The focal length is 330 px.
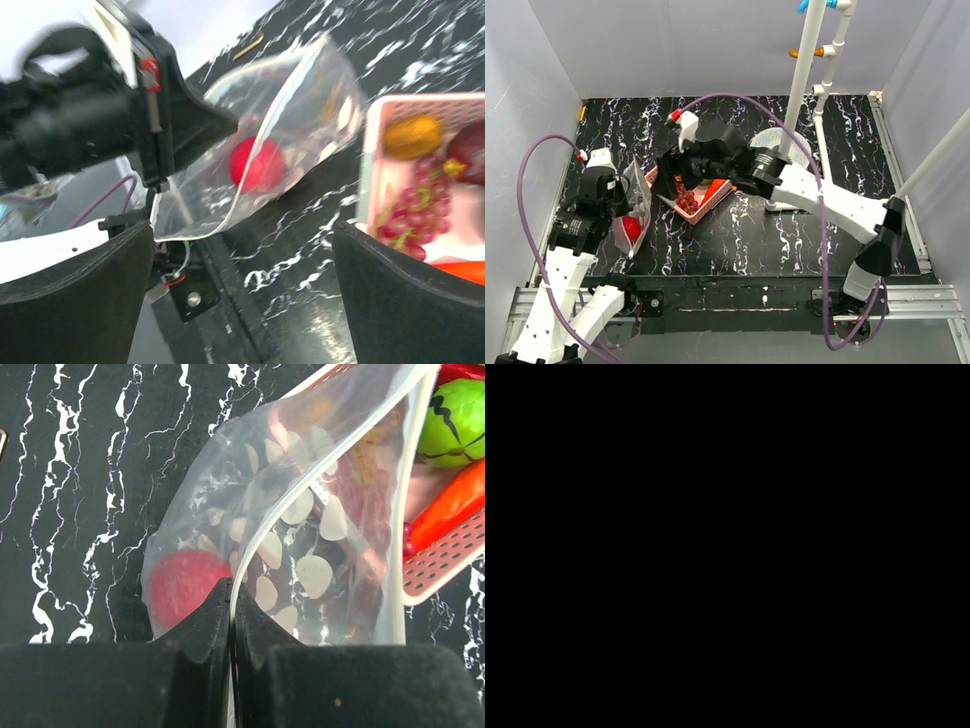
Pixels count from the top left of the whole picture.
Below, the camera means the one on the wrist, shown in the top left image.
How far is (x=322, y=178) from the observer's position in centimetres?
45.3

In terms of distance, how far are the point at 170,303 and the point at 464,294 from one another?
0.489 meters

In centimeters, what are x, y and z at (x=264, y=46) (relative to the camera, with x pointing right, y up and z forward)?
(3.8, 22.8, 55.1)

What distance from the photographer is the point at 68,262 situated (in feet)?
0.312

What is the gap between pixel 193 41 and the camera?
0.599 meters

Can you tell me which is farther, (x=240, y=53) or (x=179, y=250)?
(x=240, y=53)

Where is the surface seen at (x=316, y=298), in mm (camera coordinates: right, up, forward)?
(95, -149, 417)

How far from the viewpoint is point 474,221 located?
366mm

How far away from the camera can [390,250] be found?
4.12 inches

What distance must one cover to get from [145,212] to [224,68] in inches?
11.85

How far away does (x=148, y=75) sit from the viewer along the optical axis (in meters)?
0.177

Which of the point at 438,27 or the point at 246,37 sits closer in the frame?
the point at 438,27

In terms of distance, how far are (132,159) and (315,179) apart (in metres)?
0.295

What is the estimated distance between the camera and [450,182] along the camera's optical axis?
0.373 meters

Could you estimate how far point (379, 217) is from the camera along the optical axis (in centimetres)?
38.8

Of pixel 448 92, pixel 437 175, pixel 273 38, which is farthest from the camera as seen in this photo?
pixel 273 38

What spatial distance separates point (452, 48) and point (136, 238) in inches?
18.74
